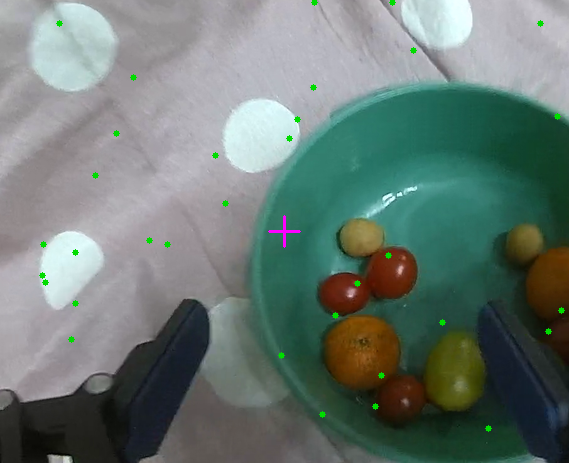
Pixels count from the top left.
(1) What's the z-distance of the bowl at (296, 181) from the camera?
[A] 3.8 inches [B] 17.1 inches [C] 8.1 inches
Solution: [C] 8.1 inches
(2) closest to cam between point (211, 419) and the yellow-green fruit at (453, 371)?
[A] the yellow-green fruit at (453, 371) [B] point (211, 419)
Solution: [A] the yellow-green fruit at (453, 371)
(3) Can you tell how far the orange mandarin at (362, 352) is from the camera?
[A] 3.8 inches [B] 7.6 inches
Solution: [B] 7.6 inches
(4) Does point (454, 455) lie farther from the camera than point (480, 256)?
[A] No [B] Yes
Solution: [A] No
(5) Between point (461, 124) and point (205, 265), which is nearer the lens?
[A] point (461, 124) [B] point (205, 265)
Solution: [A] point (461, 124)
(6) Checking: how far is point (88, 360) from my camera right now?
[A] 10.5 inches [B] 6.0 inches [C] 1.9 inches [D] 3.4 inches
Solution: [A] 10.5 inches
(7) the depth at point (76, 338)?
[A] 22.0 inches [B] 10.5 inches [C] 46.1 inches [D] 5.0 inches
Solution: [B] 10.5 inches
